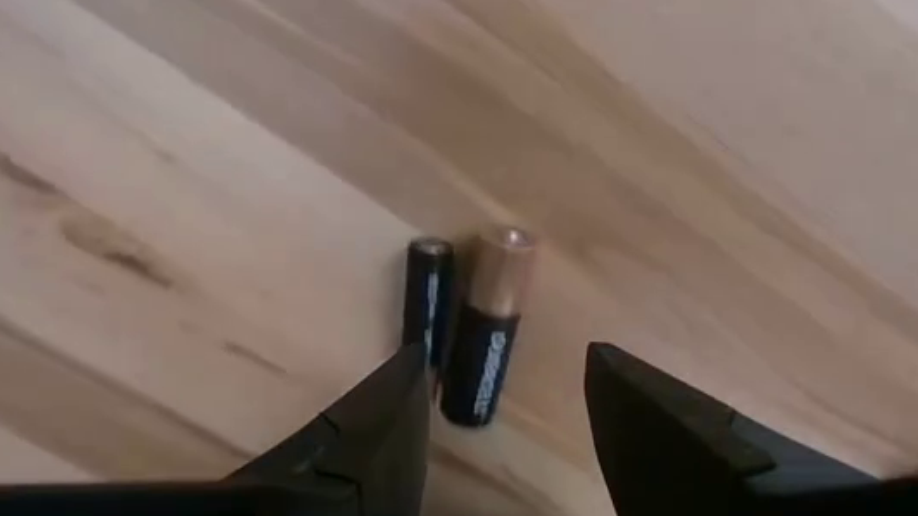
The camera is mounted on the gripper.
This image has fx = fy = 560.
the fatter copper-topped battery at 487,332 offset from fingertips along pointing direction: 2 cm.
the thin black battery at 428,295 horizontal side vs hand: Left.
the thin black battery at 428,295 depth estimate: 13 cm.
